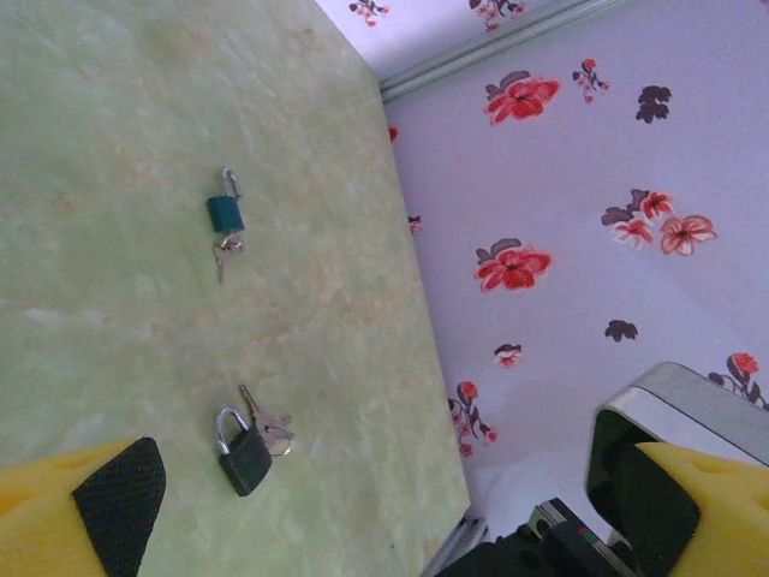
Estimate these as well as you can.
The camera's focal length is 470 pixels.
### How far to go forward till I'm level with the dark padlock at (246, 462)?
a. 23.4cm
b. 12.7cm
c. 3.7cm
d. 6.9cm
b.

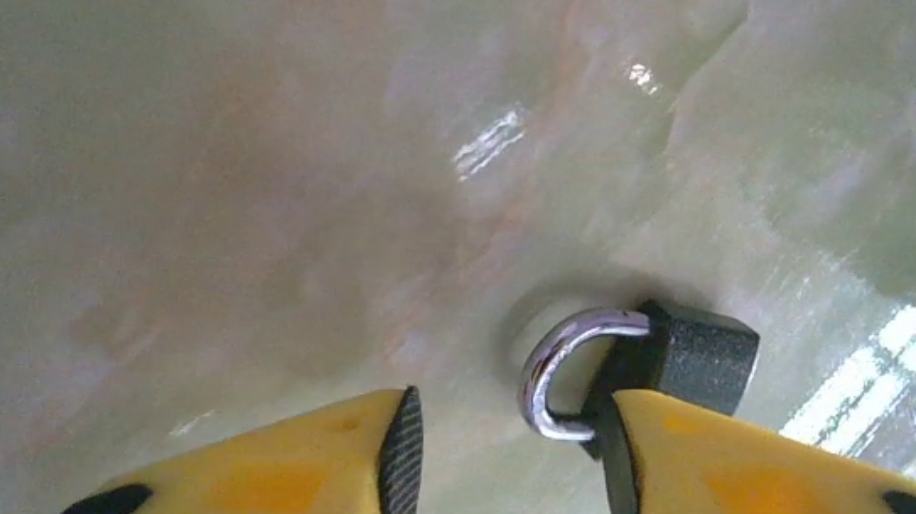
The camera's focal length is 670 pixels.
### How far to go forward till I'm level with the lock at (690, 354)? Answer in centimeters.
2.3cm.

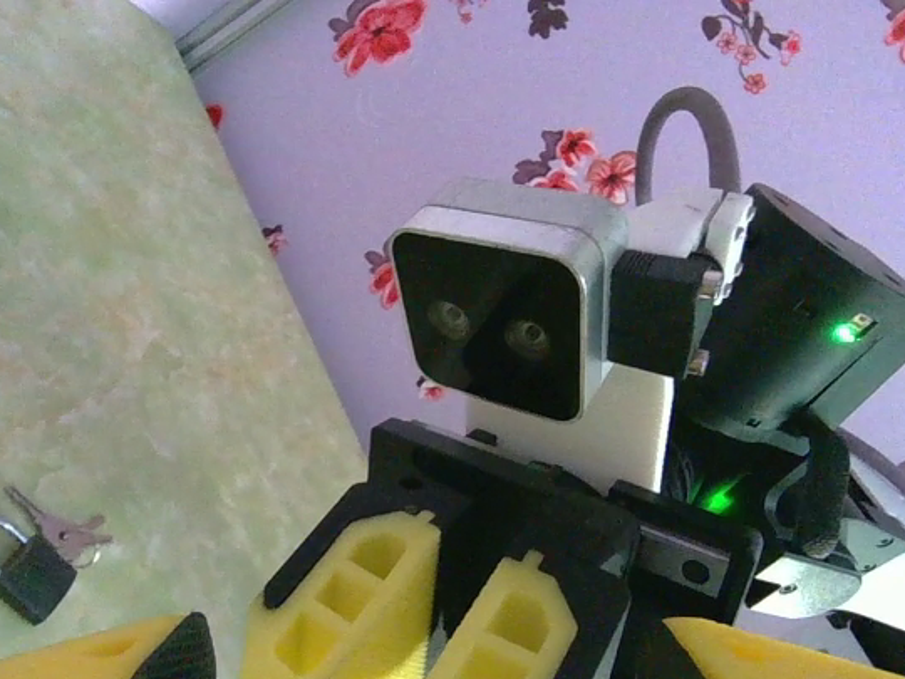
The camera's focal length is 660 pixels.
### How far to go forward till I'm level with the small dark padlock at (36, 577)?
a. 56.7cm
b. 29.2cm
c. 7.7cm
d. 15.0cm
d.

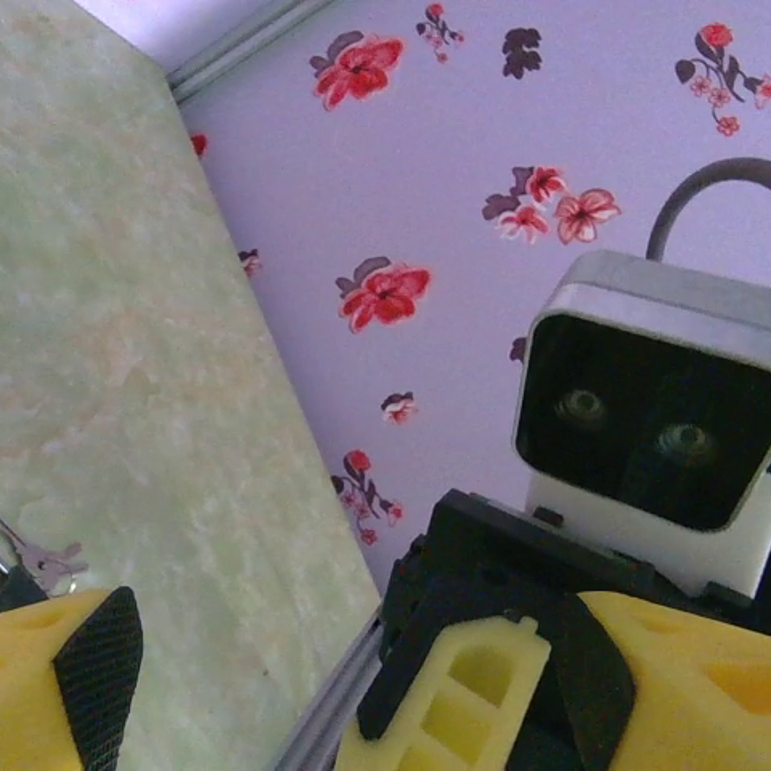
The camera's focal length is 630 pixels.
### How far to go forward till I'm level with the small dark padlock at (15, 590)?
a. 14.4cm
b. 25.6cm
a.

